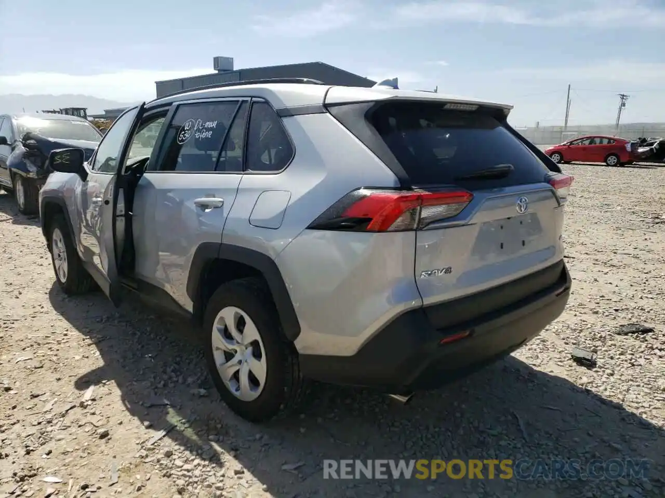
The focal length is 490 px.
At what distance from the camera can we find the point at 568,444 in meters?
2.59

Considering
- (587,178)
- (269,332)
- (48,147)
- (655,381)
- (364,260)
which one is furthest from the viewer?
(587,178)

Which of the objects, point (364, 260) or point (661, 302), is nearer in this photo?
point (364, 260)

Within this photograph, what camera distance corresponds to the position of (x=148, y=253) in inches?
130

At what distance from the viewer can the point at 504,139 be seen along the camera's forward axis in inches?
107

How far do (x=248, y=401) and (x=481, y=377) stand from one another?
5.15 feet

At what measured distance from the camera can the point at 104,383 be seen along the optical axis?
10.5 feet

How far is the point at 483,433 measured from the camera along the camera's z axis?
2682mm

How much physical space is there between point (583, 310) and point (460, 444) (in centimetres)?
240

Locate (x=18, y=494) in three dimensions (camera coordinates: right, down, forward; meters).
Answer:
(-1.45, 1.14, 2.25)

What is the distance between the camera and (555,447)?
8.43 feet

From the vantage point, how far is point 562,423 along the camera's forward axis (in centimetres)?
278

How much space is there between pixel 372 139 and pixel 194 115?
1.55 m

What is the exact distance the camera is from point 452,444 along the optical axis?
2.59 m

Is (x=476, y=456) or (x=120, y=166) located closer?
(x=476, y=456)

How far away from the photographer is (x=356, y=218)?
204 cm

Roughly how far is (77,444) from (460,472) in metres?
1.99

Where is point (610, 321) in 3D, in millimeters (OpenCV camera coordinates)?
(2351, 614, 4121)

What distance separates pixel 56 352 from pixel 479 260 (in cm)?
316

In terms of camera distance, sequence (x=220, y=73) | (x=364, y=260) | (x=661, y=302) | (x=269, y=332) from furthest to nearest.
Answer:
(x=220, y=73)
(x=661, y=302)
(x=269, y=332)
(x=364, y=260)

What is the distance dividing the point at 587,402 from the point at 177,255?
105 inches

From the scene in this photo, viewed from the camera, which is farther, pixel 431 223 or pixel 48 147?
pixel 48 147

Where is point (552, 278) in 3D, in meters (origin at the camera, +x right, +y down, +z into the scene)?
(1.24, 0.17, 2.74)
